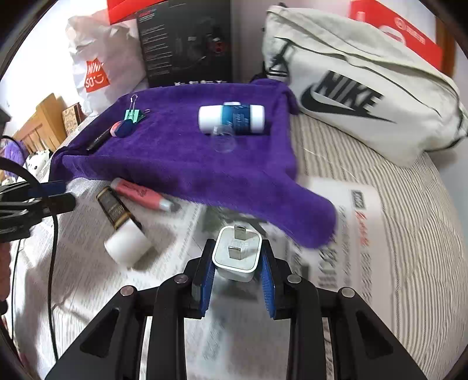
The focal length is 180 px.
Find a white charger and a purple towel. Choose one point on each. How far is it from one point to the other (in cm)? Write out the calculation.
White charger: pixel (236, 253), depth ≈ 9.4 cm
Purple towel: pixel (252, 180), depth ≈ 12.8 cm
Offset in the image plane ≈ 4.4 cm
Depth offset = 12.8 - 9.4 = 3.4 cm
Total distance = √(offset in the image plane² + depth offset²) = √(4.4² + 3.4²) = 5.6 cm
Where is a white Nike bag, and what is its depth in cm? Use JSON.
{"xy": [348, 74], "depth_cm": 15.9}
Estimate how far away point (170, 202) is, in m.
0.150
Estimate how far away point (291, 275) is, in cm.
7.6
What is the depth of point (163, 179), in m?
0.148
